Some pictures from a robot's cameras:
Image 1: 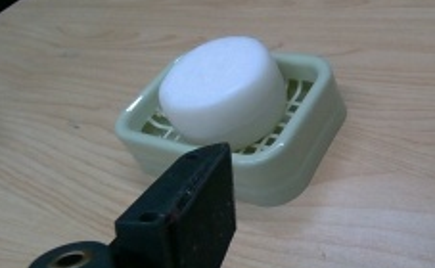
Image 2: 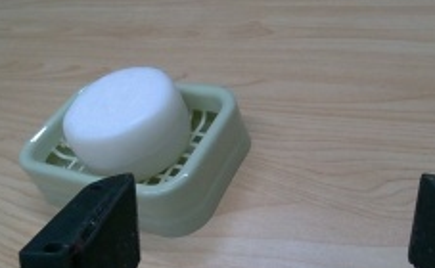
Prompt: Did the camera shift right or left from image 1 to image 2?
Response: Right.

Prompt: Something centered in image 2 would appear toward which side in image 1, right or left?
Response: Right.

